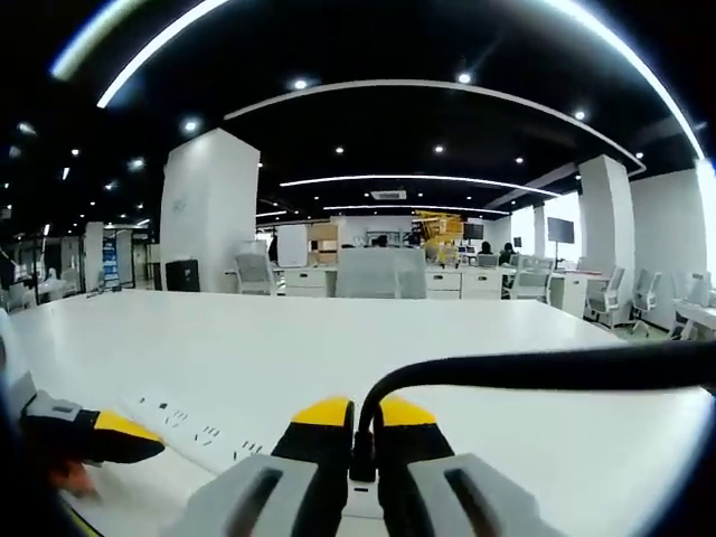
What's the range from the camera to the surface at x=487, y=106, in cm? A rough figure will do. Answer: 209 cm.
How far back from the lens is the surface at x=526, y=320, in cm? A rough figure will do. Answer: 43 cm.
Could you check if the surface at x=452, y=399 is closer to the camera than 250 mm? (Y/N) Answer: Y.
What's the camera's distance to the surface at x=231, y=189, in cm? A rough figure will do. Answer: 244 cm.
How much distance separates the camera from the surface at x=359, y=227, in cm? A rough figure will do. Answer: 529 cm.
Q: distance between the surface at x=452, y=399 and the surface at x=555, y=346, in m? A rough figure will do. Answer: 0.25 m.
